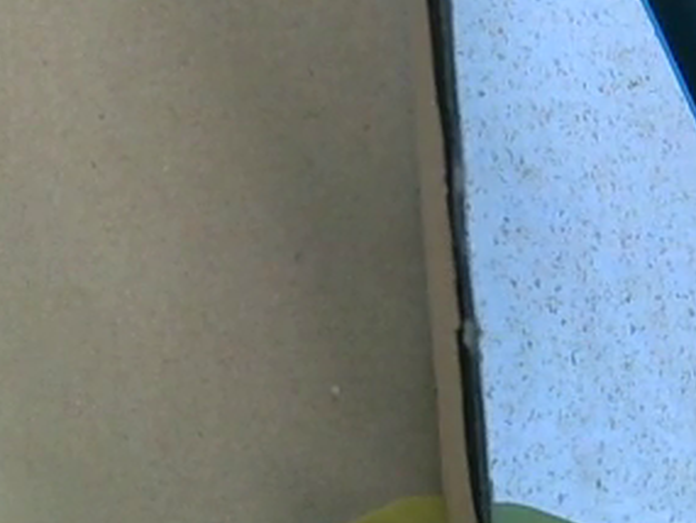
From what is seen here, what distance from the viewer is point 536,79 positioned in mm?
413

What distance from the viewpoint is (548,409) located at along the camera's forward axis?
40.7 cm

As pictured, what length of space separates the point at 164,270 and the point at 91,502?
0.118 ft

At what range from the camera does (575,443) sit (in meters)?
0.42

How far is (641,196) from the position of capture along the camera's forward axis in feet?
1.50

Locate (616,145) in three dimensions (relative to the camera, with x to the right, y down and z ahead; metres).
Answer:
(0.129, -0.055, 0.446)

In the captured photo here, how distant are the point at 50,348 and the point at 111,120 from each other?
34 millimetres

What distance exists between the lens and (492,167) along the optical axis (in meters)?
0.39

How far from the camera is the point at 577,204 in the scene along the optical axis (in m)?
0.43

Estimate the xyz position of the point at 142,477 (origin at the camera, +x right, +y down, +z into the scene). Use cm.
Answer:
(-2.6, 2.8, 13.2)

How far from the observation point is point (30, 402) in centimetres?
14.3

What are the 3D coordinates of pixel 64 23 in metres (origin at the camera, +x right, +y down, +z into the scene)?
(-0.038, -0.033, 0.133)

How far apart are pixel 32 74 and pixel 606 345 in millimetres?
345

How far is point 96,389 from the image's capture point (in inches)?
5.34

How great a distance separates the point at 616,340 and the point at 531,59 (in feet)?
0.45

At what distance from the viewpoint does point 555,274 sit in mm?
415
